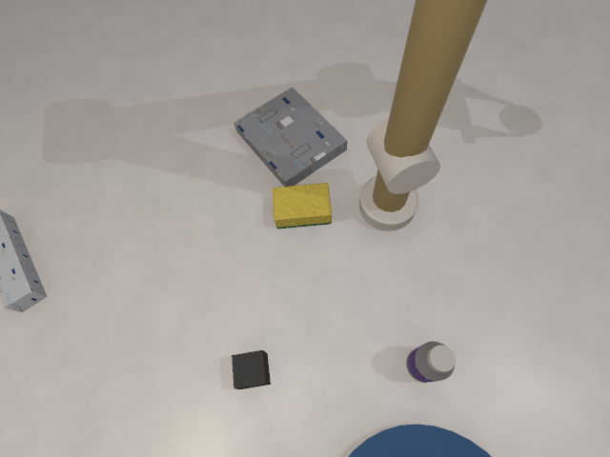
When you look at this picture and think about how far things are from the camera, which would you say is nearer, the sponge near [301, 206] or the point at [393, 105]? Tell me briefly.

The closer one is the point at [393, 105].

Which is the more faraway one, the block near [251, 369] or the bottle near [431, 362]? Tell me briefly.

The block, it's more distant.

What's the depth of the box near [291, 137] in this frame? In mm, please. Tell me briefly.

The box near [291, 137] sits about 683 mm away.

